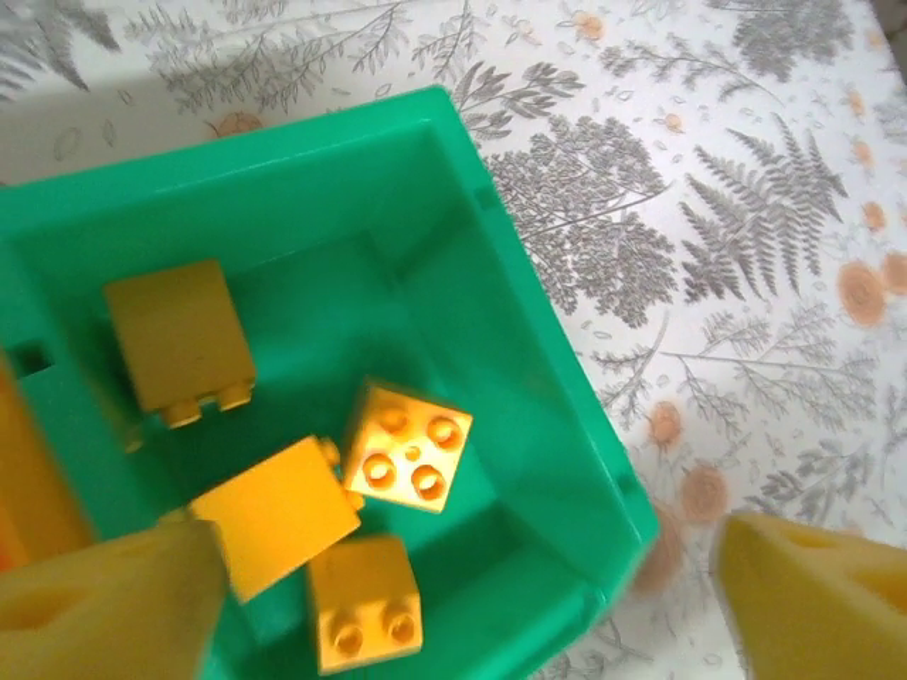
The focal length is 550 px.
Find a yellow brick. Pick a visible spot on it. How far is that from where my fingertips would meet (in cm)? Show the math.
Where the fingertips would meet: pixel (469, 542), depth ≈ 9.4 cm
Yellow brick: pixel (363, 591), depth ≈ 17.0 cm
Forward = object depth - fingertip depth = 17.0 - 9.4 = 7.6 cm
Right of the fingertips ≈ -3.1 cm
Down from the fingertips ≈ 4.3 cm
Distance = √(forward² + right² + down²) = √(7.6² + (-3.1)² + 4.3²) = 9.3 cm
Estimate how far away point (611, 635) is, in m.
0.231
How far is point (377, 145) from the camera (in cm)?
14.8
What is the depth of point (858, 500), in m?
0.299
